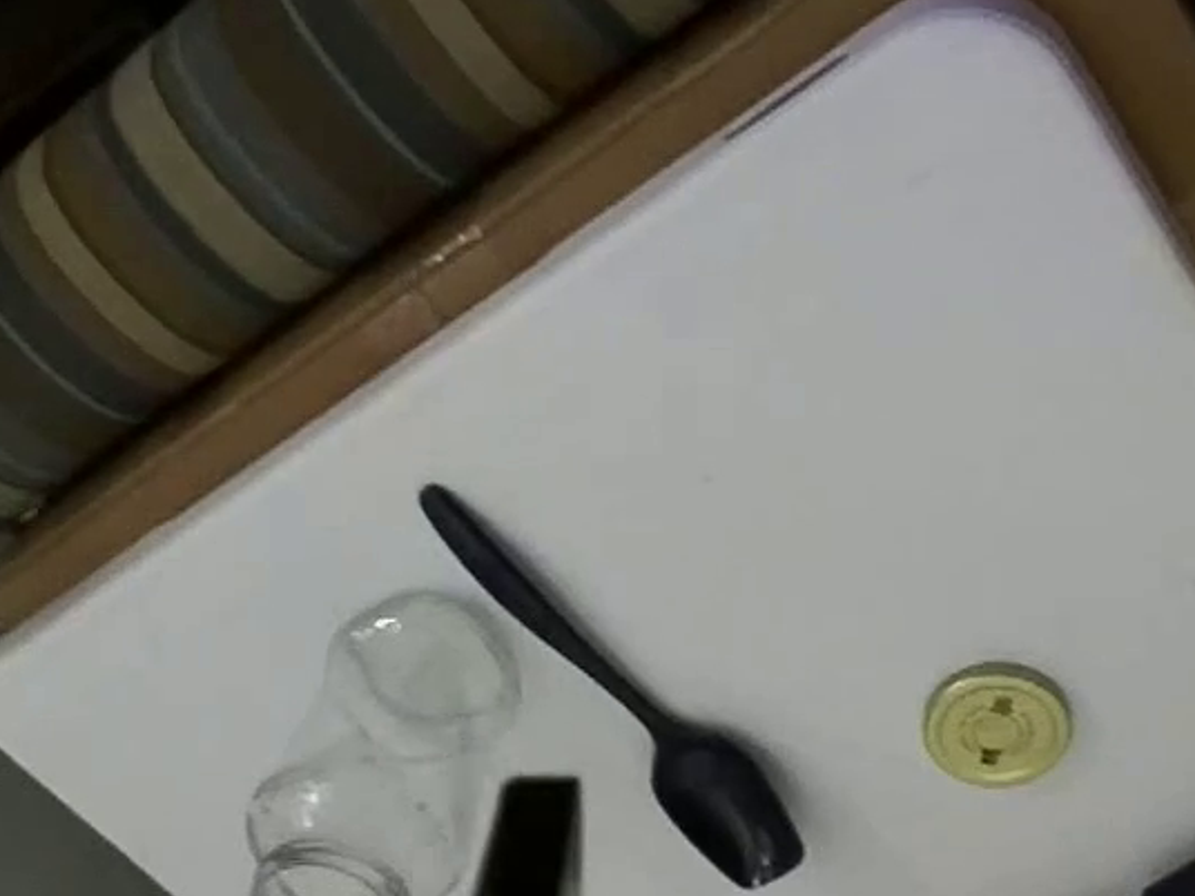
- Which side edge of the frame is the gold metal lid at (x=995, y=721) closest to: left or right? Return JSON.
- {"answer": "right"}
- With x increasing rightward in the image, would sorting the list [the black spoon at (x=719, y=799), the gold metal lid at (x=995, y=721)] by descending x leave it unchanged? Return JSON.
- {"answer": "no"}
